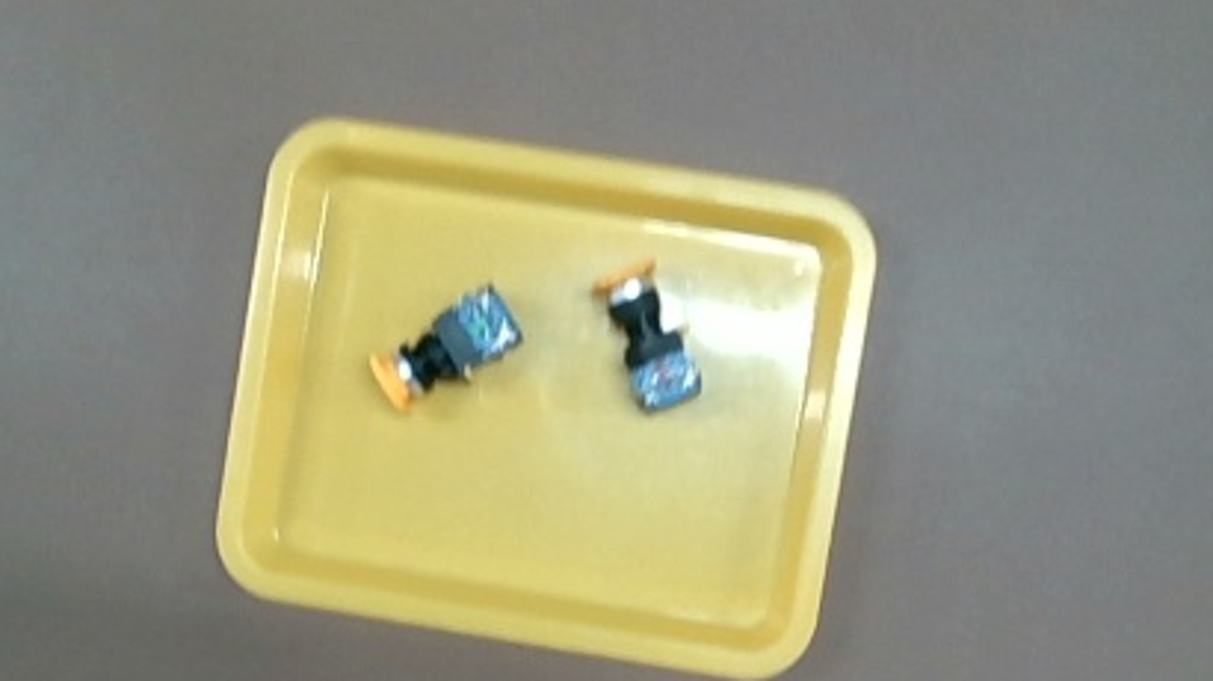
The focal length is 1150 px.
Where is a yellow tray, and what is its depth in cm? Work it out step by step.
Position in the image: (525, 507)
Opposite edges: (243, 346), (845, 446)
Size in pixels = √((845 - 243)² + (446 - 346)²) = 610 px
Real size ≈ 33.1 cm
Distance from the camera = focal length · real size / size in pixels = 1150 · 33.1 / 610 = 62.4 cm
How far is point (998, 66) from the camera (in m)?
0.63
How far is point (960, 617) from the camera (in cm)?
63.7
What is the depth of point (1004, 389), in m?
0.63
